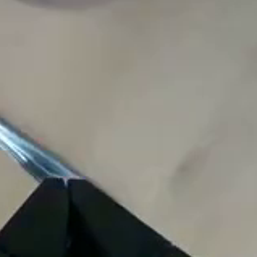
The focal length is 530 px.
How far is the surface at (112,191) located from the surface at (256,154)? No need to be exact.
I get 0.07 meters.
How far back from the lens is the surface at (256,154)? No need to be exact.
It's roughly 0.27 meters from the lens.
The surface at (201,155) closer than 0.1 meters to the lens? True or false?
false
